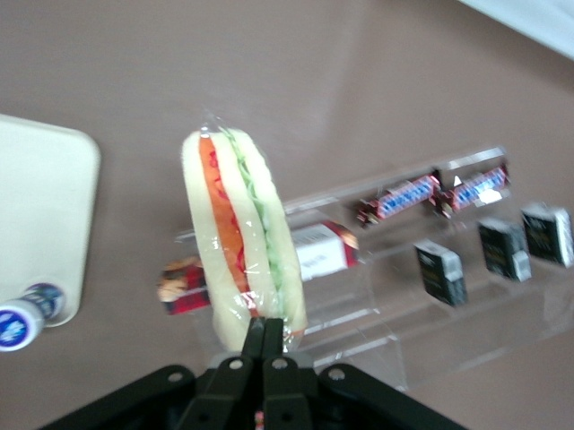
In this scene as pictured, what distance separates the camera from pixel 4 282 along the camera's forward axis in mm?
454

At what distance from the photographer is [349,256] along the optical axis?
0.427 metres

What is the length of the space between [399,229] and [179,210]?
0.339 meters

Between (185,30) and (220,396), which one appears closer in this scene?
(220,396)

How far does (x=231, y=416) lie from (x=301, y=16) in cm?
51.3

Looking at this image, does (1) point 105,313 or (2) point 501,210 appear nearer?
(1) point 105,313

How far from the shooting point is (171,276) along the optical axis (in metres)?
0.410

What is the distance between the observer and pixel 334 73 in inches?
19.73

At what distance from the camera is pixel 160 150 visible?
0.471m

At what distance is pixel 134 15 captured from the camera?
0.439m

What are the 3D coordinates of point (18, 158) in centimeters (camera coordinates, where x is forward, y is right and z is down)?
(43.5, -34.7, -7.3)

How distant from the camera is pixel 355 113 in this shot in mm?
515

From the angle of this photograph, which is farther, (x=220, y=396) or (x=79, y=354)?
(x=79, y=354)

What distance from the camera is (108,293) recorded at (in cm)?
48.6

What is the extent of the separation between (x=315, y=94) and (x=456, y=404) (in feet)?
2.004

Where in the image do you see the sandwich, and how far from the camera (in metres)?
(238, 237), 0.173 metres

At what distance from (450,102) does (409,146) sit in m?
0.097

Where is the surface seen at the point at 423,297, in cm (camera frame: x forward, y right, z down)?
(58.1, 22.4, 13.9)

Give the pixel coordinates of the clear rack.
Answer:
(421, 305)
